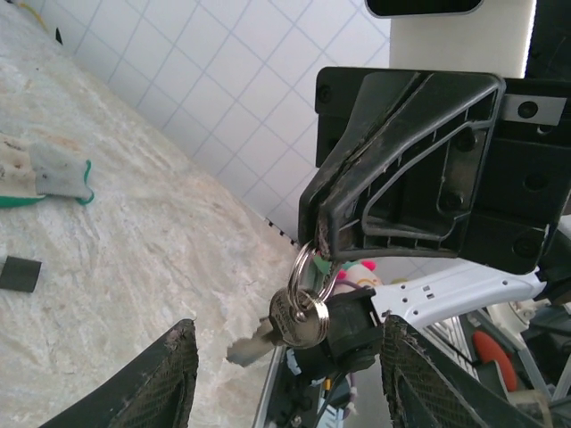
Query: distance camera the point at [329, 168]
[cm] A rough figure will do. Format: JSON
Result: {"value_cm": 9}
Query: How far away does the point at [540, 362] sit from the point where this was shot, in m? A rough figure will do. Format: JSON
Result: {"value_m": 3.02}
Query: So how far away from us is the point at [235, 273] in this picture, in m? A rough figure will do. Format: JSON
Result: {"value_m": 0.53}
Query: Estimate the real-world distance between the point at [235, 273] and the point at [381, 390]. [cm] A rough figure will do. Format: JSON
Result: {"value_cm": 32}
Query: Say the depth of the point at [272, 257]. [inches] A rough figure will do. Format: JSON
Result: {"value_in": 24}
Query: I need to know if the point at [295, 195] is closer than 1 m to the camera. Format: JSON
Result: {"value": true}
